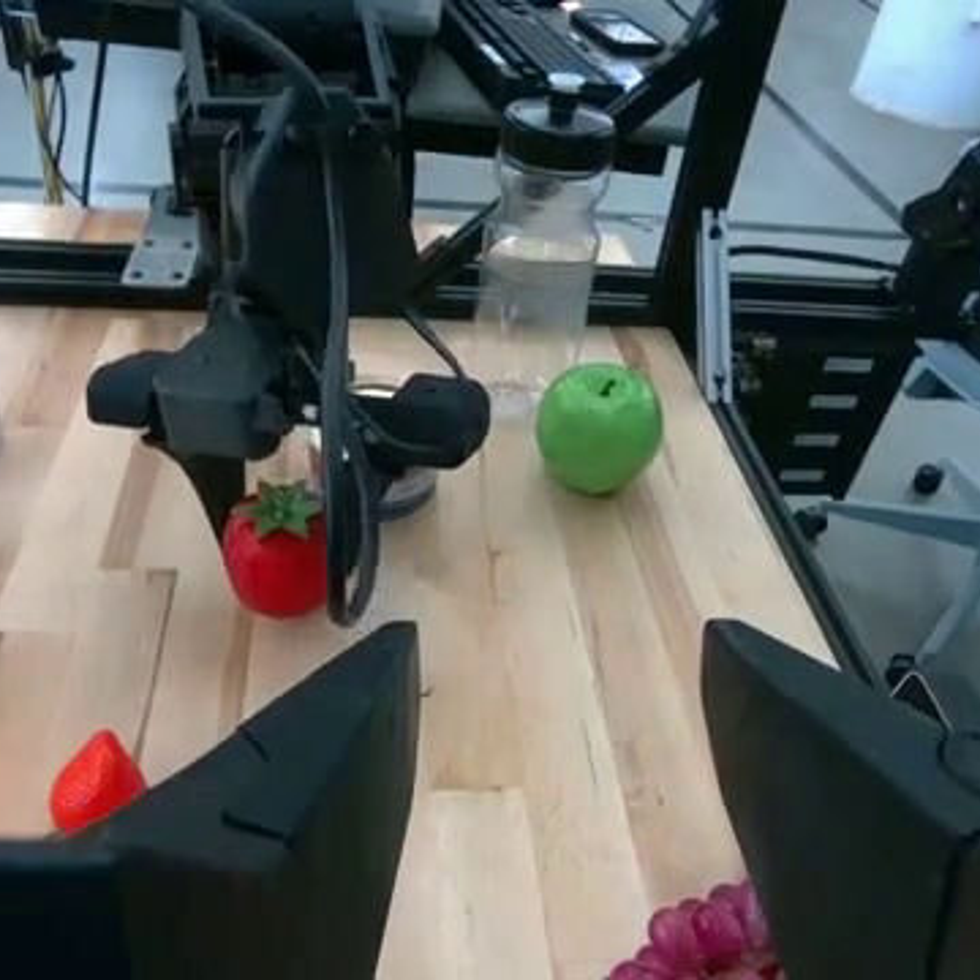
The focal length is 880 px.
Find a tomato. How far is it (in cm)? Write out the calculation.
Location: (276, 529)
Opposite edges: (273, 485), (273, 616)
Apparent span = 616 - 485 = 131 px
Actual span ≈ 6.8 cm
Depth = focal length * actual span / apparent span = 880 * 6.8 / 131 = 45.7 cm
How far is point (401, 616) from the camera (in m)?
0.481
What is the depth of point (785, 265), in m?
0.837
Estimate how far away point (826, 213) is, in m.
3.382
